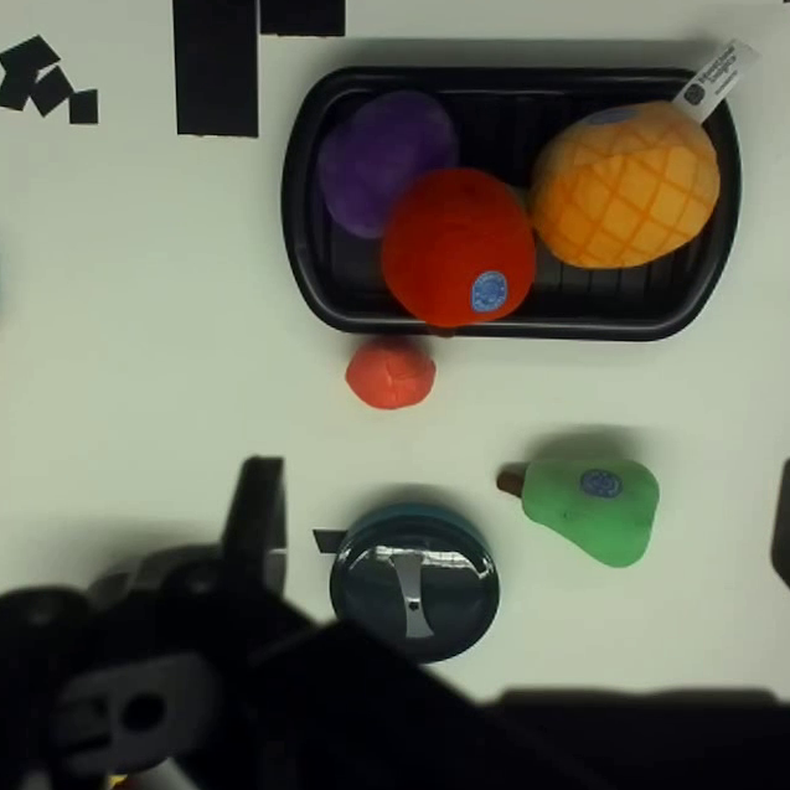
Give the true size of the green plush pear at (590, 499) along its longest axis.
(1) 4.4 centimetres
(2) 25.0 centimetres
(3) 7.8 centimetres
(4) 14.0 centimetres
3
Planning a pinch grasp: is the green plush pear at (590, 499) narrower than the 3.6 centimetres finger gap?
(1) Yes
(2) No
2
